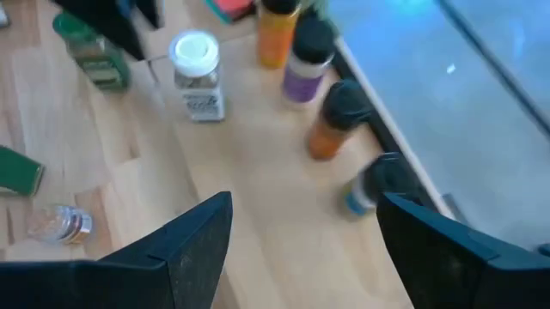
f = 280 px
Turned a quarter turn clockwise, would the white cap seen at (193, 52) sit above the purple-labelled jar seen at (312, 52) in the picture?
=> Yes.
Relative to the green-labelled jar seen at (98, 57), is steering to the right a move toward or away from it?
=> Away from.
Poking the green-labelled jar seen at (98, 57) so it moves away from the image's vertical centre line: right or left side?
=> Right.
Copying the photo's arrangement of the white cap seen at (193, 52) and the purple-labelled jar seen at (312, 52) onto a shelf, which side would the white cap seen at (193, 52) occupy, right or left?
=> Left.
